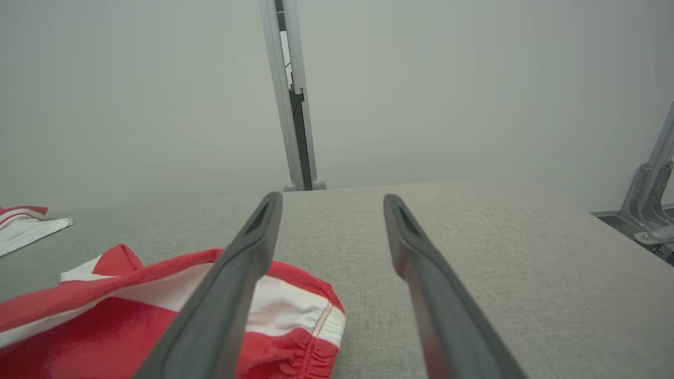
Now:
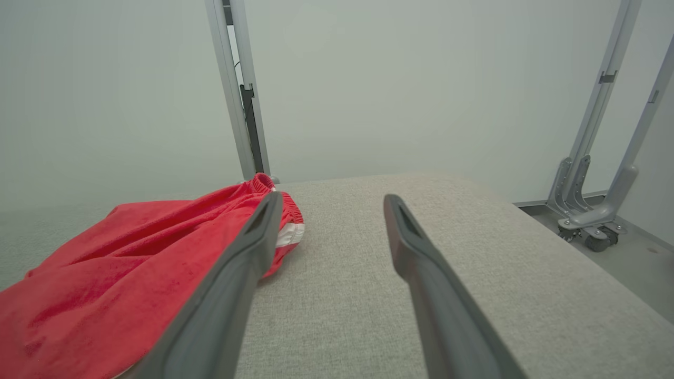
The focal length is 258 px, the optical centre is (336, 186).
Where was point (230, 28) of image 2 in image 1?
[283, 34]
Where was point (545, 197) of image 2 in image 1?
[618, 207]
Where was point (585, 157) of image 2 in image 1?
[667, 162]
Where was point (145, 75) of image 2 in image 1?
[202, 83]
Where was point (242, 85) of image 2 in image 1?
[291, 90]
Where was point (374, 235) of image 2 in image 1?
[448, 250]
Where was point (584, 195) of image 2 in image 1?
[664, 205]
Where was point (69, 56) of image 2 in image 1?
[134, 66]
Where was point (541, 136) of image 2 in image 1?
[615, 139]
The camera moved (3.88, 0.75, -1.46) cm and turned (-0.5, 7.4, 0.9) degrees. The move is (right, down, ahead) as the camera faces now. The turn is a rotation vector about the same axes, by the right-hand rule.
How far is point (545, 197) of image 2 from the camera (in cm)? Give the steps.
In image 1: (618, 207)
Lens distortion: too large to triangulate
Estimated depth ≈ 87.5 cm
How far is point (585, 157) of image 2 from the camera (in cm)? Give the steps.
In image 1: (667, 162)
Lens distortion: too large to triangulate
Estimated depth ≈ 75.8 cm
